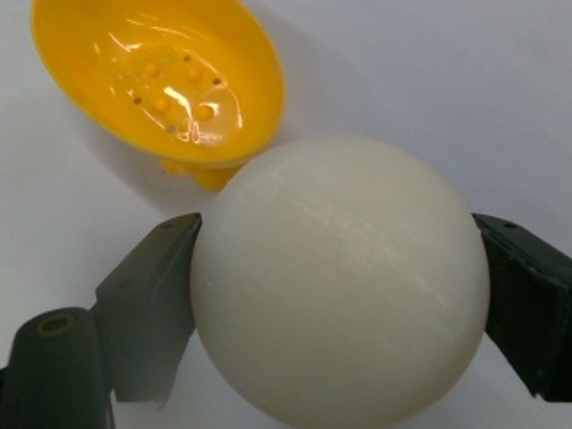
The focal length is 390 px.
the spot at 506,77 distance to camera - 19.6 cm
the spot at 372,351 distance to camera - 7.1 cm
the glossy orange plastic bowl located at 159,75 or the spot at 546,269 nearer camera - the spot at 546,269
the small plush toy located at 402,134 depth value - no small plush toy in this image
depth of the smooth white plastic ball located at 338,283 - 7.1 cm
